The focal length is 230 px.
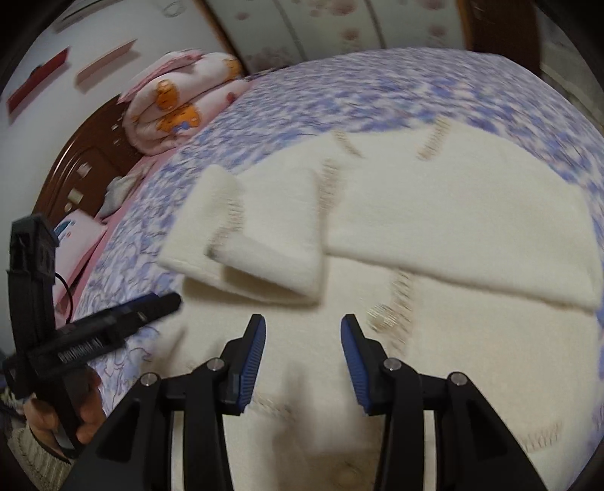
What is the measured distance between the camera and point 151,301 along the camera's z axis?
0.445 ft

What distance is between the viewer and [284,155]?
0.378 meters

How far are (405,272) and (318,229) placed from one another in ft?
0.331

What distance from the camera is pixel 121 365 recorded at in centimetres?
26.7

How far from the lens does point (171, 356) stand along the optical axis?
245mm

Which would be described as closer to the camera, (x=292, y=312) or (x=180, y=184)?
(x=292, y=312)

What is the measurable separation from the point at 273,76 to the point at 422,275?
55.60 inches

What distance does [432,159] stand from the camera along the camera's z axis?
25.5cm

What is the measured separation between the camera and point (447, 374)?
136 mm

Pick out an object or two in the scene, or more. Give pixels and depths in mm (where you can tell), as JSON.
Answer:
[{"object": "rolled pink bear-print quilt", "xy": [177, 102], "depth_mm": 749}, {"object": "wooden headboard", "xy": [79, 159]}]

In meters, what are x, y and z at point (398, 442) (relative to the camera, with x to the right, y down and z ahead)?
(0.025, 0.048, 0.043)

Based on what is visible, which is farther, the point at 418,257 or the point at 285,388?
the point at 418,257

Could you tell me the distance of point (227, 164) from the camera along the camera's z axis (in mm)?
476

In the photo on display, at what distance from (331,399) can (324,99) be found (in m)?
0.653

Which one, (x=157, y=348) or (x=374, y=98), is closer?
(x=157, y=348)

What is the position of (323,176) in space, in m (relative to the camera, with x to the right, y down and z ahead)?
(0.028, -0.116, 0.307)

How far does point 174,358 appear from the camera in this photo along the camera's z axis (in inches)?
9.46

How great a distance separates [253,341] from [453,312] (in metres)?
0.163
